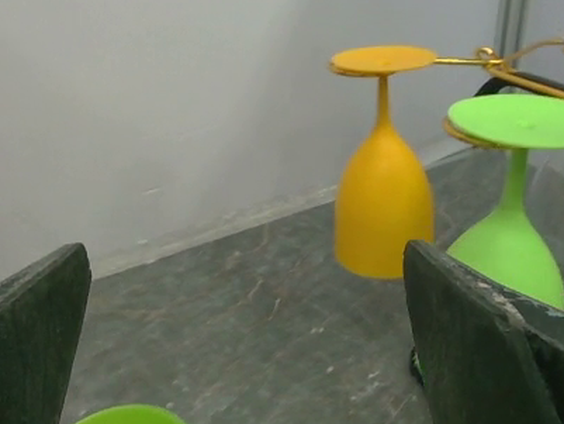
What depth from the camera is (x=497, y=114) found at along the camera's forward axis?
0.29m

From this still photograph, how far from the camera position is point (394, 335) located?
1.855ft

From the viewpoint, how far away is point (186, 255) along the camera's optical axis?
0.70m

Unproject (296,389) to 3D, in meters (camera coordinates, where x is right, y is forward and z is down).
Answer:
(0.012, 0.513, 0.162)

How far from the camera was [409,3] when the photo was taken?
0.74 m

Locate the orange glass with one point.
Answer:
(384,199)

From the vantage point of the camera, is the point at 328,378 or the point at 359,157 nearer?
the point at 359,157

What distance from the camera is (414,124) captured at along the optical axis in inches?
33.67

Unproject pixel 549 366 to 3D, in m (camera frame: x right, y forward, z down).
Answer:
(0.037, 0.080, 0.022)

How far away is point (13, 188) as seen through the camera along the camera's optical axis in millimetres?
575

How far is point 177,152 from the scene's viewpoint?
0.65m

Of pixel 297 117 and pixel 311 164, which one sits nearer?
pixel 297 117

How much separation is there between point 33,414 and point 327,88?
0.66 m

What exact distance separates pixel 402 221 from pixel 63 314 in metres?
0.33

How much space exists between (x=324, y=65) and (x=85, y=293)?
0.61 meters

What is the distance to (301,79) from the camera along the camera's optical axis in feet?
2.29

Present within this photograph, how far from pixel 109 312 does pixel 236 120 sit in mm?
271

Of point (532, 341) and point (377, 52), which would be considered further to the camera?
point (377, 52)
